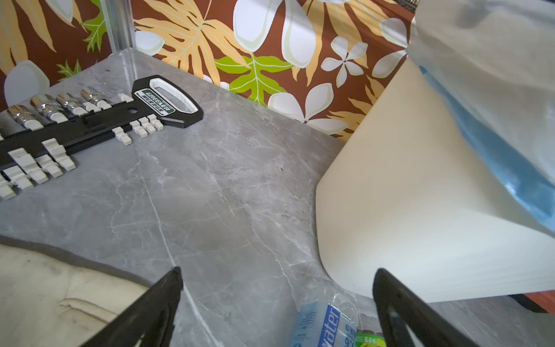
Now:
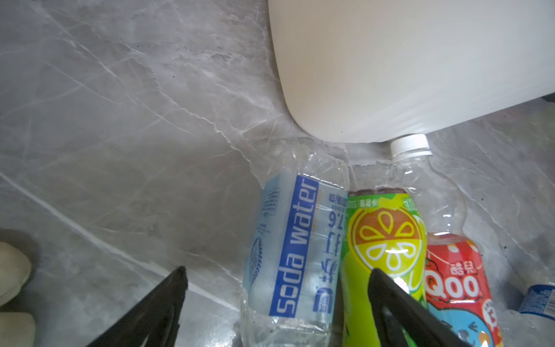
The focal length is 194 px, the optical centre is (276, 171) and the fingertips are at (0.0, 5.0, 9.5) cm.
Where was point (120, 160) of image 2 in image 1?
[223, 262]
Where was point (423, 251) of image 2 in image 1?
out of view
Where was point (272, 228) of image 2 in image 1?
[310, 336]
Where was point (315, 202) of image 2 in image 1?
[337, 326]
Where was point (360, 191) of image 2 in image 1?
[365, 330]
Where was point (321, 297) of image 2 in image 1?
out of view
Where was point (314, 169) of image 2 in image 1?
[337, 304]
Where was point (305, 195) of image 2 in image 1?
[332, 319]
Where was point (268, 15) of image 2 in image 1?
[315, 199]
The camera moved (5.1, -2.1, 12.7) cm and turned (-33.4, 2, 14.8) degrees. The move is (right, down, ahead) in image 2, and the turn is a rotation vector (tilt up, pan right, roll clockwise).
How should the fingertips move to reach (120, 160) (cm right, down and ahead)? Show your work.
Same point in image 1: (223, 262)
Lens distortion: small
With the camera's turn undone = (223, 262) rotated by (33.4, -2, -14.8) degrees = (230, 154)
Shift in x = 230 − 120 = 110 px
Pixels from centre = 230 − 276 = -46 px
Depth = (focal length × move right − pixels from centre × move ahead) ÷ shift = (194 × 5.1 − (-46) × 12.7) ÷ 110 = (989.4 − (-584.2)) ÷ 110 = 1573.6 ÷ 110 = 14.3 cm
Right of the camera = (x − centre x) × depth ÷ focal length = (120 − 276) × 14.3 ÷ 194 = -11.5 cm
Down from the camera = (y − centre y) × depth ÷ focal length = (160 − 171) × 14.3 ÷ 194 = -0.8 cm
From the fingertips = (right, down, depth) − fingertips = (-11.5, -0.8, 14.3) − (0.0, 5.0, 9.5) = (-11.5, -5.8, 4.8) cm
Between the fingers? no
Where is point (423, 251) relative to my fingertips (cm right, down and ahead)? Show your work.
Same point in image 1: out of view, so can't triangulate
Depth ≈ 12.3 cm
Right of the camera ≈ 9.3 cm
Down from the camera ≈ 4.7 cm
From the fingertips = (right, down, depth) − fingertips = (9.3, 4.7, 12.3) − (0.0, 5.0, 9.5) = (9.3, -0.3, 2.8) cm
Between the fingers? no
